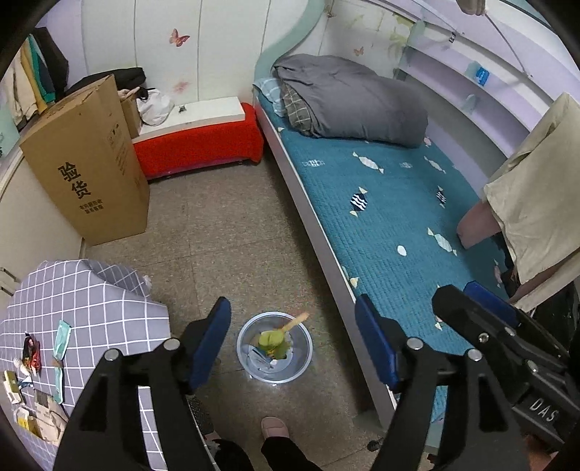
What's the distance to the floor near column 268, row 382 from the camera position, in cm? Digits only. 59.3
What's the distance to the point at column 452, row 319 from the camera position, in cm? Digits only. 8.6
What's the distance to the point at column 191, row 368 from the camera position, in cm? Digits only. 6.5
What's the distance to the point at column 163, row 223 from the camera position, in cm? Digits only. 112.1
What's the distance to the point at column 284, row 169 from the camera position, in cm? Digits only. 102.9
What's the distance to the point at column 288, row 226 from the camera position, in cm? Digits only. 123.6
